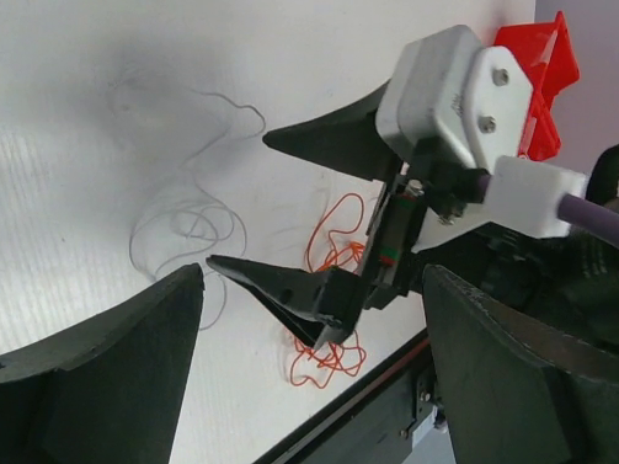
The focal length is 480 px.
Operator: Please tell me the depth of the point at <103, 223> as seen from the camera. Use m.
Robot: 0.283 m
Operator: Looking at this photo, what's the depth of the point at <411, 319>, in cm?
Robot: 59.1 cm
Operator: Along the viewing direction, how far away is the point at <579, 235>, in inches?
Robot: 7.3 in
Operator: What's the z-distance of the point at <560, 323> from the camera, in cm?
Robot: 19.9 cm
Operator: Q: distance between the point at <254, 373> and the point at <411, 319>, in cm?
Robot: 25.6 cm
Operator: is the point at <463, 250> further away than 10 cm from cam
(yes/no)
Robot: yes
